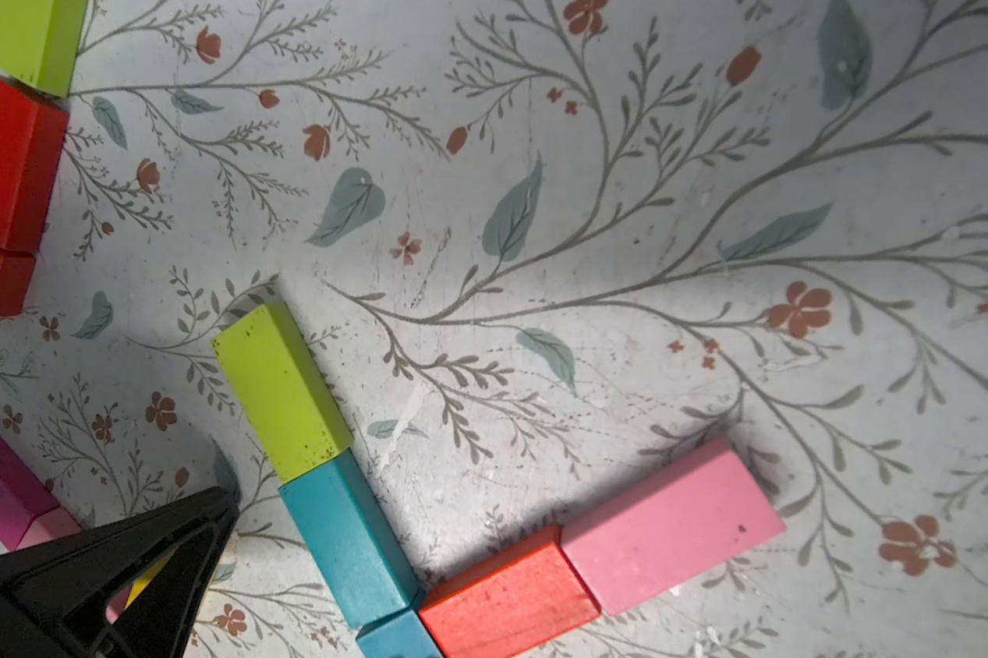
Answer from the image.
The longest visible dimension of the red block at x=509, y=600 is 5.9 centimeters.
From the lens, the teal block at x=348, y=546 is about 20.1 centimeters away.
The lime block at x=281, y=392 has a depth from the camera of 19.8 centimeters.
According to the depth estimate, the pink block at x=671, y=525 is 16.6 centimeters from the camera.
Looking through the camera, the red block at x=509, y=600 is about 18.6 centimeters away.
